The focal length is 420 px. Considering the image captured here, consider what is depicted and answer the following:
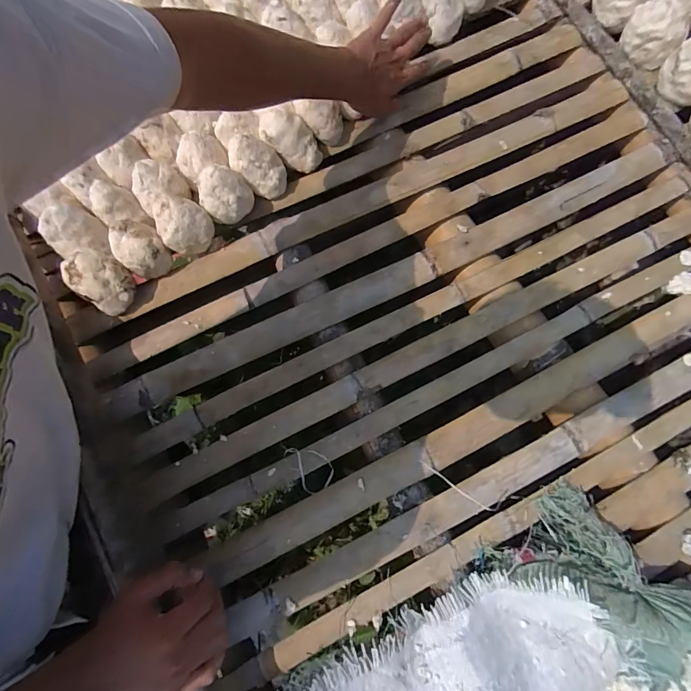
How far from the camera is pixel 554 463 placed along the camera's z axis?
1.804 feet

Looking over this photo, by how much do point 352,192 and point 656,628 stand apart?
0.652m

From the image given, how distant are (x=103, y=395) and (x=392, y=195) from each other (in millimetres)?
496

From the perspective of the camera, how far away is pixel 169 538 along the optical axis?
516mm

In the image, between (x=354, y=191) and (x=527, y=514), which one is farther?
(x=354, y=191)

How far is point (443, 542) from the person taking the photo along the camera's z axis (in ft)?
1.757

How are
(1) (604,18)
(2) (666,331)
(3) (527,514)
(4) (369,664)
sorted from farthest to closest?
1. (1) (604,18)
2. (2) (666,331)
3. (3) (527,514)
4. (4) (369,664)

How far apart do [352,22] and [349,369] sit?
1.800 ft

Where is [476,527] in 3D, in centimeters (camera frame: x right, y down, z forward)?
(16.8, 23.3, 53.9)

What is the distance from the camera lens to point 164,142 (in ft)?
1.951

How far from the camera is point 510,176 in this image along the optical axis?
0.662 metres

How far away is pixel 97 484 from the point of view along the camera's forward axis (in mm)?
455

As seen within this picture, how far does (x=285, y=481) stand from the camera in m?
0.541

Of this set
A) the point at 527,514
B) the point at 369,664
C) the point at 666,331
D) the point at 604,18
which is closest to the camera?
the point at 369,664

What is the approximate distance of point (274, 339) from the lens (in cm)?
58.2

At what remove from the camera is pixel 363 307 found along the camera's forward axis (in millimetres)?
594

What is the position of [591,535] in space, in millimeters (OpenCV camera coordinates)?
(299, 232, 513)

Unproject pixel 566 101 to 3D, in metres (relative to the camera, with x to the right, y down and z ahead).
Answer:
(0.361, -0.400, 0.691)

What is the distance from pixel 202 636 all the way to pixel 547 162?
773 millimetres

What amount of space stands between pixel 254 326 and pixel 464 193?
1.252ft

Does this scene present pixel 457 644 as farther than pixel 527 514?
No

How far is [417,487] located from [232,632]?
0.923 ft

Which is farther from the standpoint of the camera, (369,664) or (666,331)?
(666,331)
